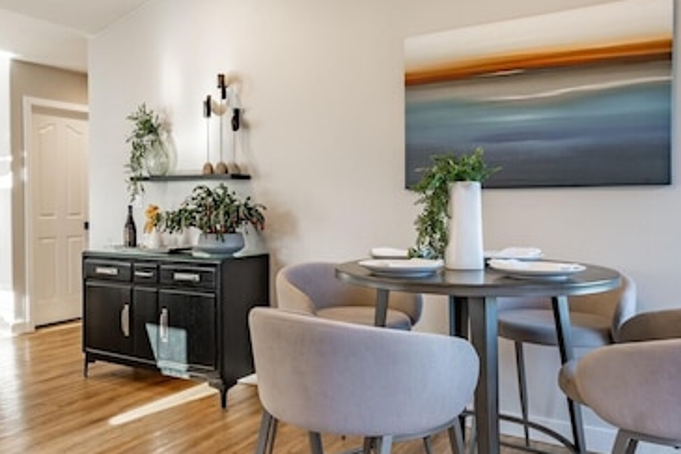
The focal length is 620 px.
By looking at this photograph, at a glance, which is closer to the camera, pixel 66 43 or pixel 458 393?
pixel 458 393

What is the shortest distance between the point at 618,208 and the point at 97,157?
351 centimetres

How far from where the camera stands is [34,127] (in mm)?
5398

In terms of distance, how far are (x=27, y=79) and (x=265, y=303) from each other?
3.26m

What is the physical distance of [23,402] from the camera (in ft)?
11.3

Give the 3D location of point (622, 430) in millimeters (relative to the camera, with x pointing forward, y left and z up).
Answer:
(1593, -693, -503)

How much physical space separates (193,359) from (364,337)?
2359mm

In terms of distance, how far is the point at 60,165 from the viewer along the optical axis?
222 inches

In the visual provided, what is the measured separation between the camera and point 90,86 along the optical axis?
4.54m

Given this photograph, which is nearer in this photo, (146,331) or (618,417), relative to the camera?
(618,417)

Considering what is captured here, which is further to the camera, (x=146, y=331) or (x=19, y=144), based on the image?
(x=19, y=144)

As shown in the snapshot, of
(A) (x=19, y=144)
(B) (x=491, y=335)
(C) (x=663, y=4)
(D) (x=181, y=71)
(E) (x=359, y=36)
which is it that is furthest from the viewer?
(A) (x=19, y=144)

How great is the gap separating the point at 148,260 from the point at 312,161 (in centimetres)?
119

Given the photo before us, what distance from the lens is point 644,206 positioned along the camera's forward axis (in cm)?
280

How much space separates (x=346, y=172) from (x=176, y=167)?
132cm

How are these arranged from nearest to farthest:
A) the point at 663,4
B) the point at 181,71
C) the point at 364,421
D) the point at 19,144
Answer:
the point at 364,421
the point at 663,4
the point at 181,71
the point at 19,144

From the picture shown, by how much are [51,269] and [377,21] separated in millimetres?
3888

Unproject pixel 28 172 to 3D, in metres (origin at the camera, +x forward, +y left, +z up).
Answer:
(5.33, 2.78, 0.48)

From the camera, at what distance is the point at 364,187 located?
3470mm

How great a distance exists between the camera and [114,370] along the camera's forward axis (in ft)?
13.6

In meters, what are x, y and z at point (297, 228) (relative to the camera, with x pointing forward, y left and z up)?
(3.71, 0.27, -0.01)

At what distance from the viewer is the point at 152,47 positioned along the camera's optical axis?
4249 mm

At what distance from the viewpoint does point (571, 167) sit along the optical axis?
9.51 feet
